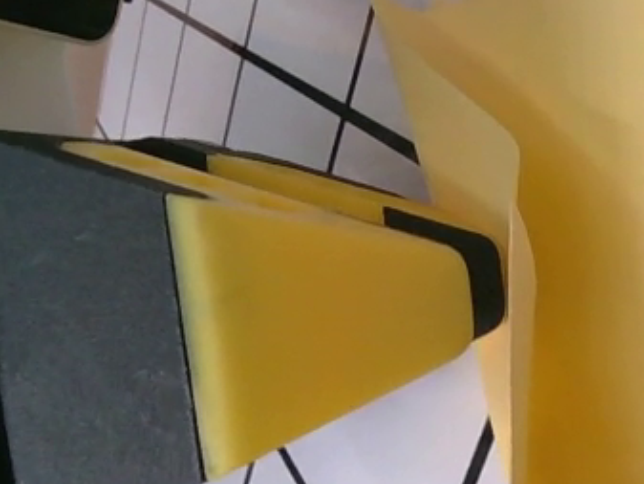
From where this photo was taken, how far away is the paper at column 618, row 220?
4.5 inches.
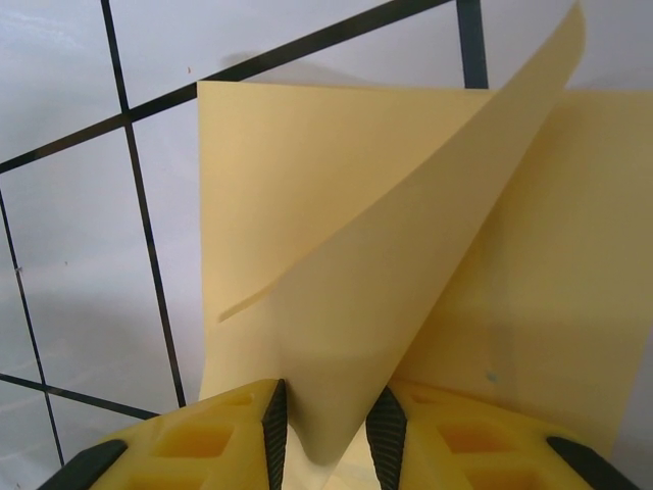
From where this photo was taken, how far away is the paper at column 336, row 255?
3.2 inches.
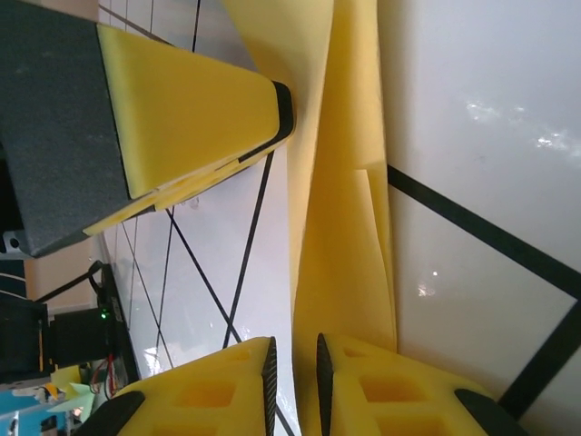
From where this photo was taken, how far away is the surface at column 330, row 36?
3.6 inches.
